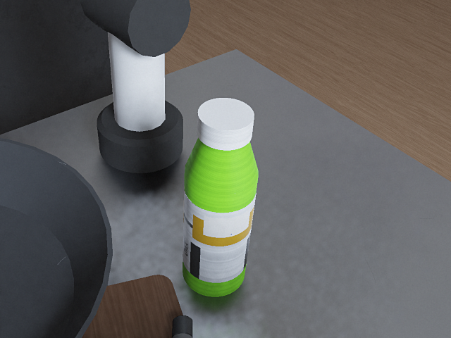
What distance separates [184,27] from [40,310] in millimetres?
213

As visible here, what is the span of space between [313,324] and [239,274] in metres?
0.06

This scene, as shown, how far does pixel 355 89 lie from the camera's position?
200.2 cm

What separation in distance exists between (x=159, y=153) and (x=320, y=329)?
183 millimetres

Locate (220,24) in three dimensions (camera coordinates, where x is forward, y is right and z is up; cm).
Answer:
(232.4, -2.2, 61.1)

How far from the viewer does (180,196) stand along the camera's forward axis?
431 millimetres

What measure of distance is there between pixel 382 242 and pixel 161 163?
0.597 ft

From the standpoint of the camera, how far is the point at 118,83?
0.41 metres

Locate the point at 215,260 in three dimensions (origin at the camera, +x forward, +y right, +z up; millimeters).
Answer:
(336, -6, -56)

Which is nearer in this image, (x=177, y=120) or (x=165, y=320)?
(x=165, y=320)

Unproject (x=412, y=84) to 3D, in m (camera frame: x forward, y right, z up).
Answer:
(2.055, 0.701, 0.318)

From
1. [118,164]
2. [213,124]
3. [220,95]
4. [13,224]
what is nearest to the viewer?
[213,124]

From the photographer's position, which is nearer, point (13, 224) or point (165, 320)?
point (165, 320)

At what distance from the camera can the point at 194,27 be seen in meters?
2.29

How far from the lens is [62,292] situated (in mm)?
348

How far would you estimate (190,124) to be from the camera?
1.649 feet

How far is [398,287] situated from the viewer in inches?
14.79

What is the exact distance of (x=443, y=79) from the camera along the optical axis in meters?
2.09

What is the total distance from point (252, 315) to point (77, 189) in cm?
14.3

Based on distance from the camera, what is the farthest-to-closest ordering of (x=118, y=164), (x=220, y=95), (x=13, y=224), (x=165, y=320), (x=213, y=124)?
(x=220, y=95)
(x=118, y=164)
(x=13, y=224)
(x=165, y=320)
(x=213, y=124)

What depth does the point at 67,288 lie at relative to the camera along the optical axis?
35.1 centimetres

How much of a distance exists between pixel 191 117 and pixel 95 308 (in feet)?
0.83
